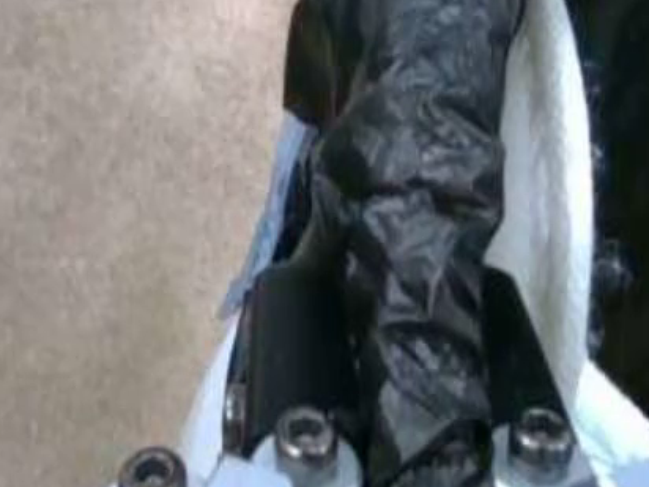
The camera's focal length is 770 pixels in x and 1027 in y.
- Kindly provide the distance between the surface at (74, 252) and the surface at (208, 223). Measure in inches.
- 4.1 in
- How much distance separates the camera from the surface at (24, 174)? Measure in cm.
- 55.9 cm
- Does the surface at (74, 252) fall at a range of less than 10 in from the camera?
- nope
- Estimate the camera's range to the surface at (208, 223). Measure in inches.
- 23.5 in
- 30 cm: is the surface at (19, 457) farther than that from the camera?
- yep
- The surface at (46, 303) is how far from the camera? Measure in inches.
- 20.3 in
